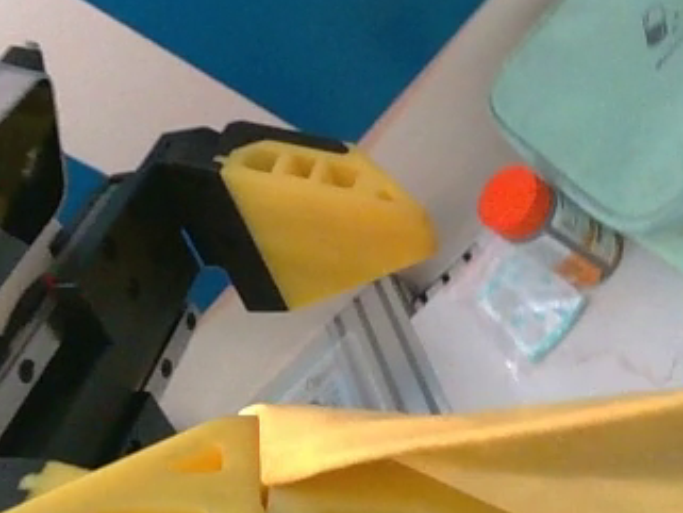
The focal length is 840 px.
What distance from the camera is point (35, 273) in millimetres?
221

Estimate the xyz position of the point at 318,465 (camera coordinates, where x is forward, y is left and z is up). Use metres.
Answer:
(0.077, 0.002, -0.018)

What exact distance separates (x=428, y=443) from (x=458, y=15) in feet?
2.13

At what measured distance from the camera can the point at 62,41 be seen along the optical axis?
604 millimetres

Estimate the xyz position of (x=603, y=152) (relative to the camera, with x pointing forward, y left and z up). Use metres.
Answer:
(0.588, -0.178, 0.073)

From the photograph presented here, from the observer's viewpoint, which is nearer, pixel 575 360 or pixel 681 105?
pixel 681 105

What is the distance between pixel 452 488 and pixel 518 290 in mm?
643

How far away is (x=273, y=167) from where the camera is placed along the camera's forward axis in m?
0.25

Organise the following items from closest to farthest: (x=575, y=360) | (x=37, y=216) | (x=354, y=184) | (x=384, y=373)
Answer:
(x=37, y=216) → (x=354, y=184) → (x=575, y=360) → (x=384, y=373)

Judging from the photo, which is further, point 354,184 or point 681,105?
point 681,105

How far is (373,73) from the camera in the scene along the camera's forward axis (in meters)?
0.69

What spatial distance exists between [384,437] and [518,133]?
0.60m

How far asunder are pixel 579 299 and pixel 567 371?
55 millimetres

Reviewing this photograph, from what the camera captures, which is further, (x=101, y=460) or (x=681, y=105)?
(x=681, y=105)

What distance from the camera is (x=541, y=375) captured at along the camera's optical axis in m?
0.67

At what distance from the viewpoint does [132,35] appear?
0.62 meters

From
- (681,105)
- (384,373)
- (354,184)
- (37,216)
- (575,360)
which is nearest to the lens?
(37,216)

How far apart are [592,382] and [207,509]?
1.969ft

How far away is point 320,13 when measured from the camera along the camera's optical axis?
646 millimetres

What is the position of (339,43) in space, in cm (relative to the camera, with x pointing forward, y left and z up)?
(66.7, 0.2, 17.2)

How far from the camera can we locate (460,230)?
2.705 feet

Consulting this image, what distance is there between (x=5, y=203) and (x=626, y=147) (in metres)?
0.48

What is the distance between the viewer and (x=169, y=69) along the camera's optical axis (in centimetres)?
64.3
